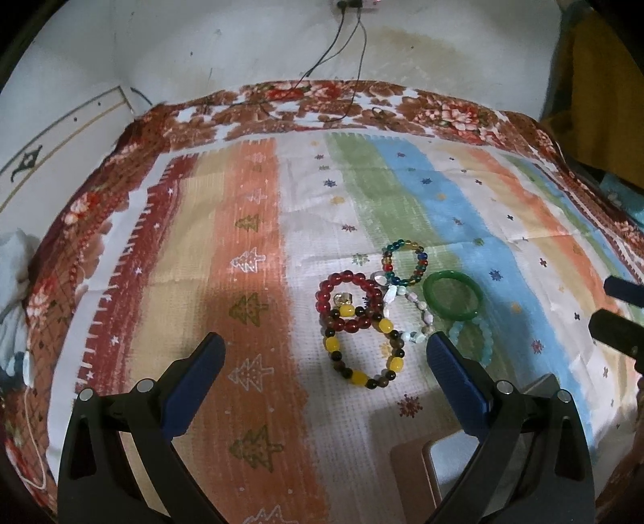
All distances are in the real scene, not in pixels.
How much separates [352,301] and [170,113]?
2.943ft

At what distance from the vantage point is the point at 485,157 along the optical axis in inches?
22.84

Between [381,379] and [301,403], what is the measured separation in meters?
0.072

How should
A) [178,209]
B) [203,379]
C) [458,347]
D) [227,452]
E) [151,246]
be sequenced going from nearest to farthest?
[203,379] < [227,452] < [458,347] < [151,246] < [178,209]

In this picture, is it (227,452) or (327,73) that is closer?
(227,452)

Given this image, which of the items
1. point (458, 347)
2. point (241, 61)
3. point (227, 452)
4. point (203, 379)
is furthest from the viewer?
point (241, 61)

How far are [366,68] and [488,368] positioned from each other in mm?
1052

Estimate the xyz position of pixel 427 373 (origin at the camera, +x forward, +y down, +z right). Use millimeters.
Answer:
(206, 102, 96)

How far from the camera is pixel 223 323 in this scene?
0.231 m

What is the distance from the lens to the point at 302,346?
0.719ft

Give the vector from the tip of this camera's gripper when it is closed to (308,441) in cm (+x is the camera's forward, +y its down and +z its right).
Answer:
(2.9, 10.3, -1.3)

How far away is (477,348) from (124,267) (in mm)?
465

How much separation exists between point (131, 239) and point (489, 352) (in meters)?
0.520

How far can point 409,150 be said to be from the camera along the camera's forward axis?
0.530 m

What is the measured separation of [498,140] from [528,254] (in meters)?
0.719

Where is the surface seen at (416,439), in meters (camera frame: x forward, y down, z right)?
(0.163, 0.147, 0.077)

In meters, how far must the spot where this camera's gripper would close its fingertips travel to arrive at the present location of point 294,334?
0.106

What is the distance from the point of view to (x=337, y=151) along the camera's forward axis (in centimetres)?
49.1

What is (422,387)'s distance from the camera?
19.6 centimetres

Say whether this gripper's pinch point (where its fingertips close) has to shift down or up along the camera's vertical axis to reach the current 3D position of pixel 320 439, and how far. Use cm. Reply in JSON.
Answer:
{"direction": "down", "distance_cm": 10.3}

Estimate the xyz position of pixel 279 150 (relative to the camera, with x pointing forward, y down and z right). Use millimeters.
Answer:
(484, -247, -99)

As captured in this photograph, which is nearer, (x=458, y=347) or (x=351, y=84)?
(x=458, y=347)

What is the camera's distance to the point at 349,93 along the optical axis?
74.9cm

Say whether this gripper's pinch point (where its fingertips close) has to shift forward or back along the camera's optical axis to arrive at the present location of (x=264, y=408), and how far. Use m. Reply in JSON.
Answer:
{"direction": "forward", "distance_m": 0.045}

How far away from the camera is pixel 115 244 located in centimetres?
29.5

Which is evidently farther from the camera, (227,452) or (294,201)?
(294,201)

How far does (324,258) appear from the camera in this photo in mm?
294
